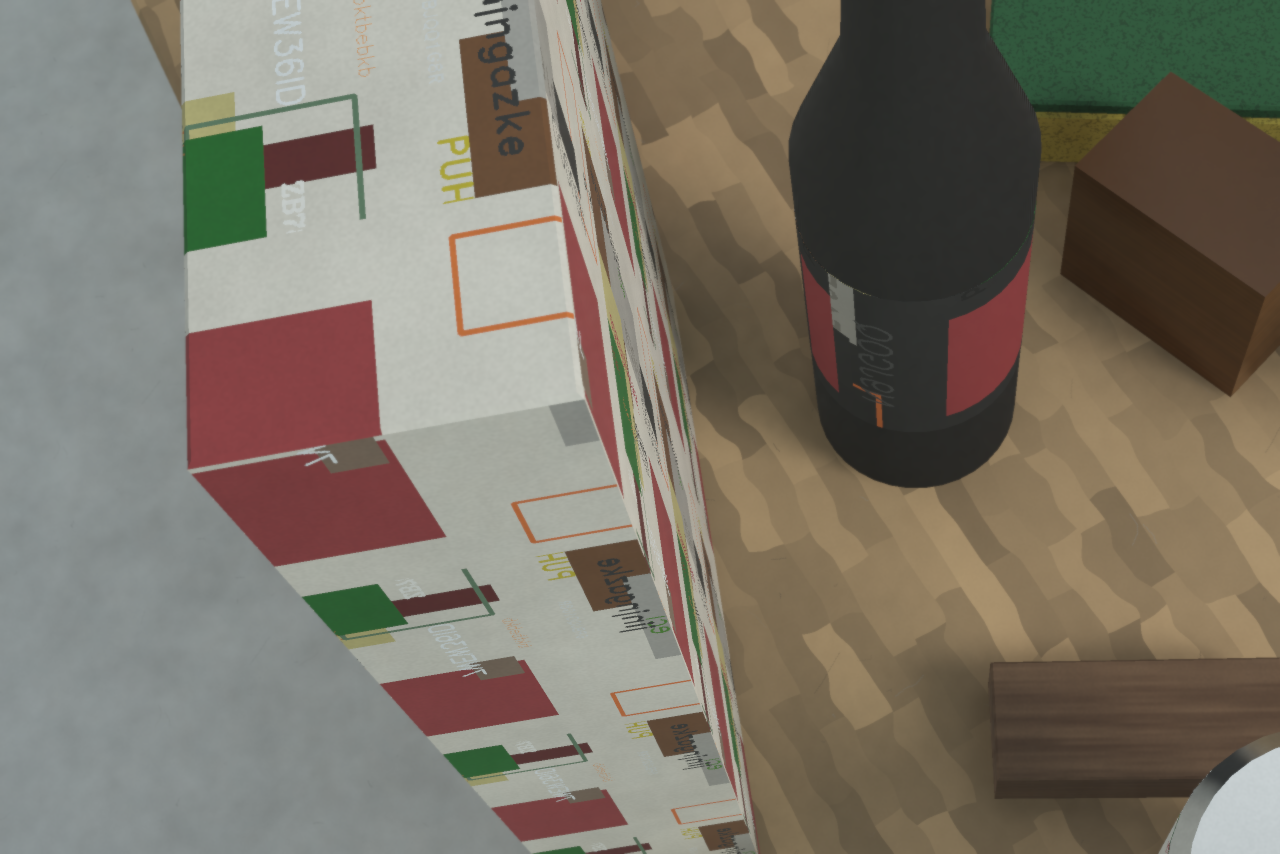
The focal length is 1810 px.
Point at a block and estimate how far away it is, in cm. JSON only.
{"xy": [1183, 231], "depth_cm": 49.9}
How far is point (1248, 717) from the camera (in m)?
0.480
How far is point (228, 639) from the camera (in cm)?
123.7
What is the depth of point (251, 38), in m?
0.269
